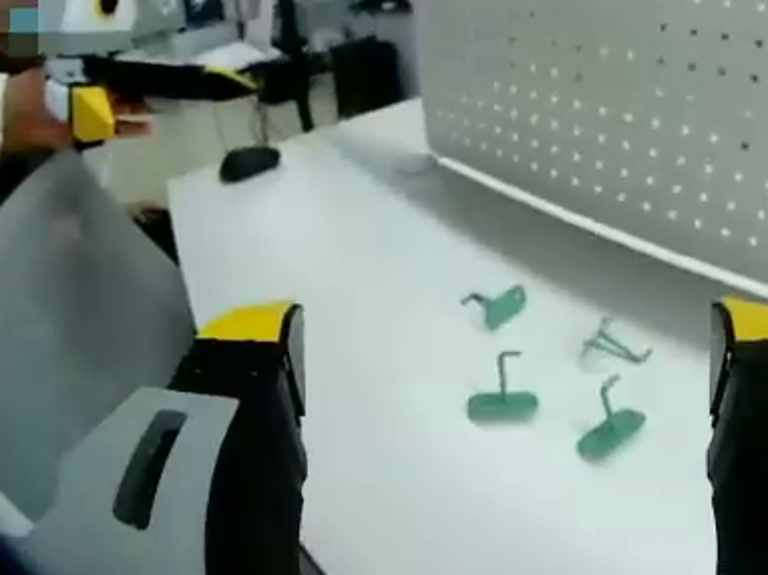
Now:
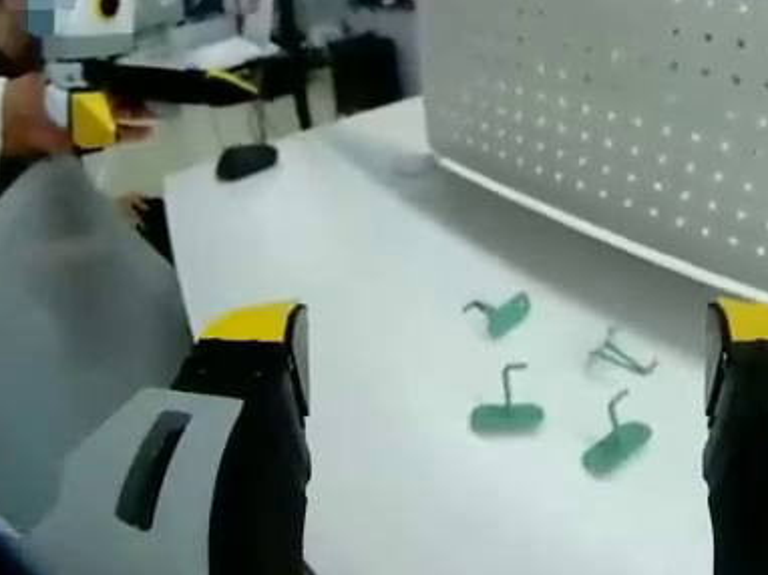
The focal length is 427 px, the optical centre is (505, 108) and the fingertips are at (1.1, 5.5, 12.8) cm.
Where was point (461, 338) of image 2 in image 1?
[458, 331]
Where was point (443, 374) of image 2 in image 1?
[440, 367]
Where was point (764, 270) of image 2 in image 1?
[757, 260]
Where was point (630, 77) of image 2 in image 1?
[619, 73]
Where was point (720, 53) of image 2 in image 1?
[706, 47]
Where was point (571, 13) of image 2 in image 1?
[562, 12]
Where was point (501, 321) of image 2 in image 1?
[498, 312]
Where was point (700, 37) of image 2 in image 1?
[686, 32]
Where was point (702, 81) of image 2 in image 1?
[689, 75]
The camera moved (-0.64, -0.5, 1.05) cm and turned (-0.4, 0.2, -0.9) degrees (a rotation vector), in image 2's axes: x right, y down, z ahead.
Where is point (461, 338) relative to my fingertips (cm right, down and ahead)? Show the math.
In image 1: (458, 331)
Lens distortion: too large to triangulate
Depth by eye ≈ 28.2 cm
Right of the camera ≈ -3.3 cm
Down from the camera ≈ 17.0 cm
From the fingertips = (right, down, depth) - fingertips = (-3.3, 17.0, 28.2) - (1.1, 5.5, 12.8) = (-4.4, 11.5, 15.4) cm
Would the fingertips close on that exact spot? no
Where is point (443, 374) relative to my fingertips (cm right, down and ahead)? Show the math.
In image 1: (440, 367)
Lens distortion: too large to triangulate
Depth by eye ≈ 24.8 cm
Right of the camera ≈ -4.3 cm
Down from the camera ≈ 18.2 cm
From the fingertips = (right, down, depth) - fingertips = (-4.3, 18.2, 24.8) - (1.1, 5.5, 12.8) = (-5.4, 12.7, 12.0) cm
Would the fingertips close on that exact spot? no
